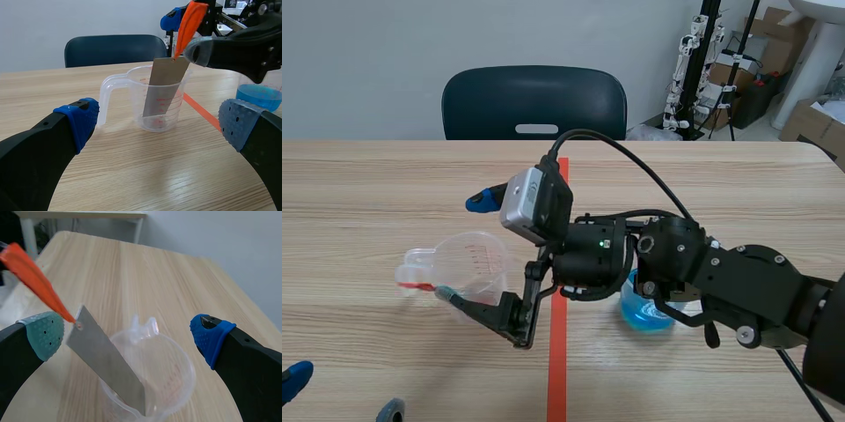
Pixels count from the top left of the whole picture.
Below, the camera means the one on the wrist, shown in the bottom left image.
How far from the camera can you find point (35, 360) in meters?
0.092

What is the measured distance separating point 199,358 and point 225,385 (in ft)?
0.186

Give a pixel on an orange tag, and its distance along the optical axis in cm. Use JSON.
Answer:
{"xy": [37, 281], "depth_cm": 10.9}

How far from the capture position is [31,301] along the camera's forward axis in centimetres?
30.8

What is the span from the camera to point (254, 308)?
0.491 meters

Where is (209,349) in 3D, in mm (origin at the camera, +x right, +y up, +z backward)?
(38, -20, -100)

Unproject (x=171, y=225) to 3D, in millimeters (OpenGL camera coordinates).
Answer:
(163, 519, -985)

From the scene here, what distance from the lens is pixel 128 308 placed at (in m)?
0.358

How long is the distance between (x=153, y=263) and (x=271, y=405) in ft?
1.710

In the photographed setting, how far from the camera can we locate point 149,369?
0.265 m

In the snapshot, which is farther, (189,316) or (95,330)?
(189,316)

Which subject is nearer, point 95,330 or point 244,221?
point 95,330

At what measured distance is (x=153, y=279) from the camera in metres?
0.470

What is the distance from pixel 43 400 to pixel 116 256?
0.426 meters

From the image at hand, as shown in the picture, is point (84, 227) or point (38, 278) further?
point (84, 227)

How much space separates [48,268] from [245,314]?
1.651 ft

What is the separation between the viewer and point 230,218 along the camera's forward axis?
780mm

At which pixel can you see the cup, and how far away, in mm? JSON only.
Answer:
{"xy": [176, 365], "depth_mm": 283}

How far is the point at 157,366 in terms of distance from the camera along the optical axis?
27.3cm
